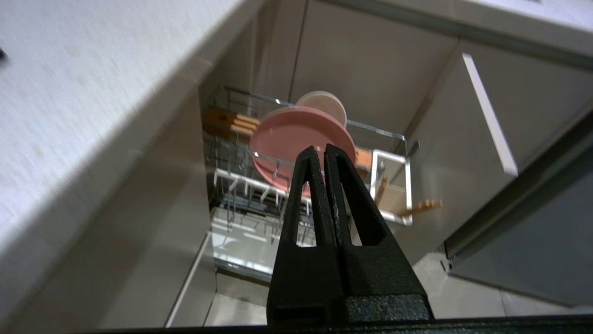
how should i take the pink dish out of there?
grip it by the rim and lift gently
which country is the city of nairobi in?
nairobi is in kenya.
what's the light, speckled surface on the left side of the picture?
it looks like a countertop.
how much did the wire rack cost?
can't tell the price from a photo
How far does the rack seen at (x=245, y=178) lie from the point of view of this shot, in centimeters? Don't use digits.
sixty-four centimetres
